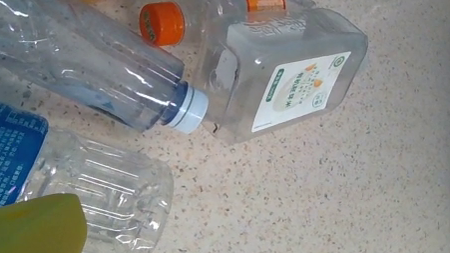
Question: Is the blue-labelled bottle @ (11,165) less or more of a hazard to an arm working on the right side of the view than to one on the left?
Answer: less

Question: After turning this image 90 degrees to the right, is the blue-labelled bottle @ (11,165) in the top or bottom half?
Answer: top

